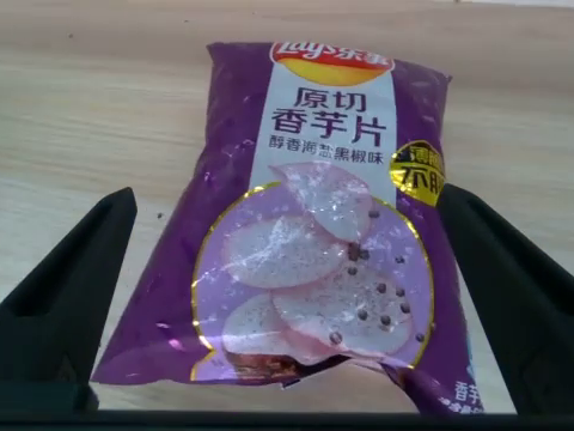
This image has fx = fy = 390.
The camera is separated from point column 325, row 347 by 6 in.
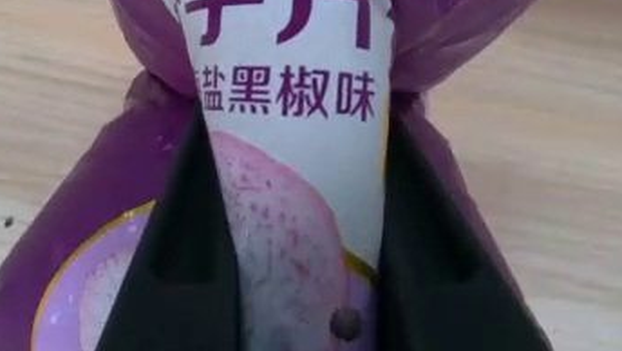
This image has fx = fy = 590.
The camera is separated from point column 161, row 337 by 3 in.
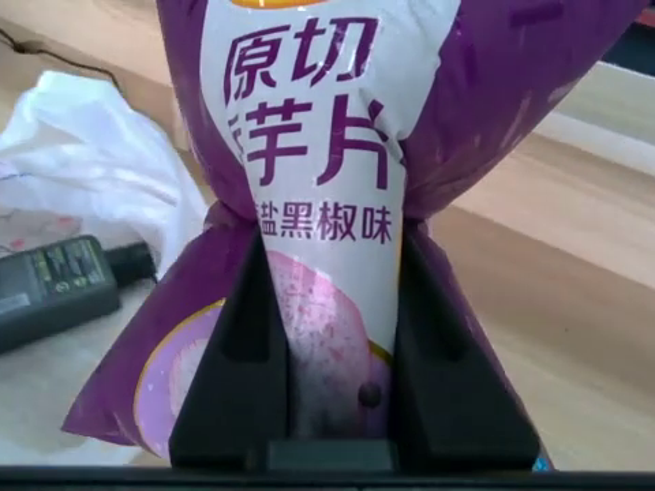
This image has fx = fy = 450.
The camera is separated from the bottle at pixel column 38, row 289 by 12 in.
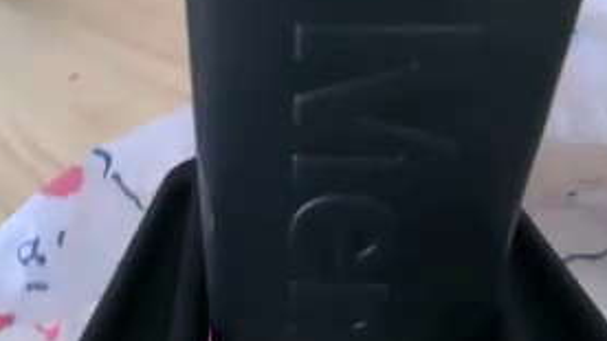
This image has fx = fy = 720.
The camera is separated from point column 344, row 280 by 3 in.
